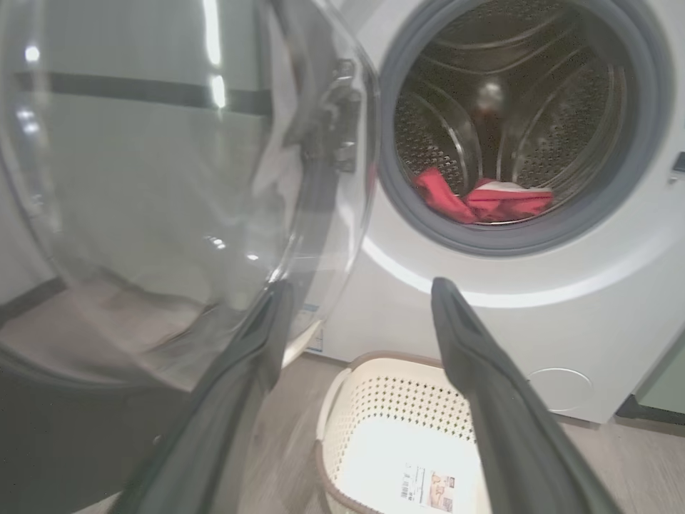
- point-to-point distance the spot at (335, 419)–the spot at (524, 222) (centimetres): 40.7
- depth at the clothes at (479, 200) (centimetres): 55.7
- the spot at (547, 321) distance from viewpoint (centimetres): 51.3
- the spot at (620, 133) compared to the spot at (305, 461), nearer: spot at (620, 133)
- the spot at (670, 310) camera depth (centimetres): 44.3
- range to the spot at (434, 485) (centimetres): 52.8
